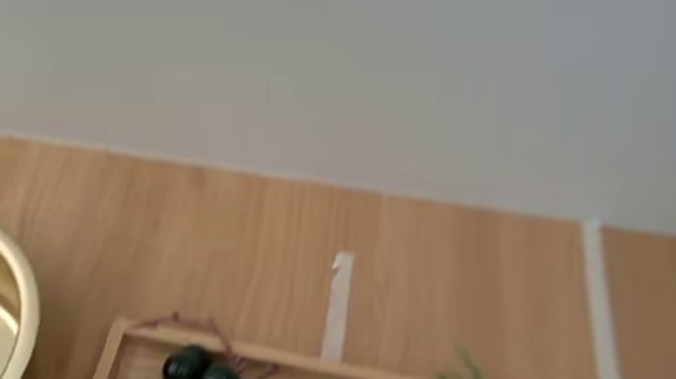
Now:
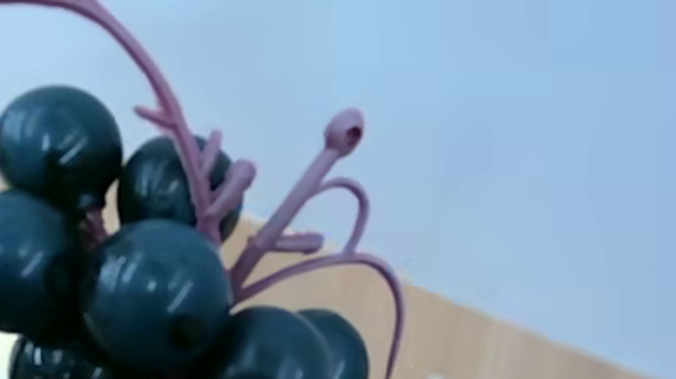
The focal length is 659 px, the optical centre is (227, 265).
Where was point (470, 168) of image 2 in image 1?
[315, 33]
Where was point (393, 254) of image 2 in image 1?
[278, 152]
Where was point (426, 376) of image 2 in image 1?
[332, 255]
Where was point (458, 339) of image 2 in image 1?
[353, 216]
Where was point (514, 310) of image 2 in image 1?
[396, 178]
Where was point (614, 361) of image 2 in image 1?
[494, 205]
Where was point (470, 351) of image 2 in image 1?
[366, 224]
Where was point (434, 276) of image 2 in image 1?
[319, 164]
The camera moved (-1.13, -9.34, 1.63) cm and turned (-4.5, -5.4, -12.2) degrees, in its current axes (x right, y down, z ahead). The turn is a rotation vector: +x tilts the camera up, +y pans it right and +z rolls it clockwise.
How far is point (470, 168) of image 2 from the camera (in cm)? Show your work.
Same point in image 1: (315, 33)
Lens distortion: small
With the camera's turn undone = (315, 33) rotated by (4.5, 5.4, 12.2) degrees = (438, 0)
Parallax in y = 0 - 168 = -168 px
Pixels from centre = 0 - 265 = -265 px
Depth = (focal length * move down - pixels from centre * move ahead) / parallax = (659 * (-9.34) - (-265) * 1.63) / (-168) = (-6155.06 - (-431.95)) / (-168) = -5723.11 / (-168) = 34.1 cm
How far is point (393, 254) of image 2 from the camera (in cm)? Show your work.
Same point in image 1: (278, 152)
Lens distortion: small
With the camera's turn undone = (278, 152) rotated by (4.5, 5.4, 12.2) degrees = (371, 117)
Parallax in y = 117 - 254 = -137 px
Pixels from centre = 117 - 265 = -148 px
Depth = (focal length * move down - pixels from centre * move ahead) / parallax = (659 * (-9.34) - (-148) * 1.63) / (-137) = (-6155.06 - (-241.24)) / (-137) = -5913.82 / (-137) = 43.2 cm
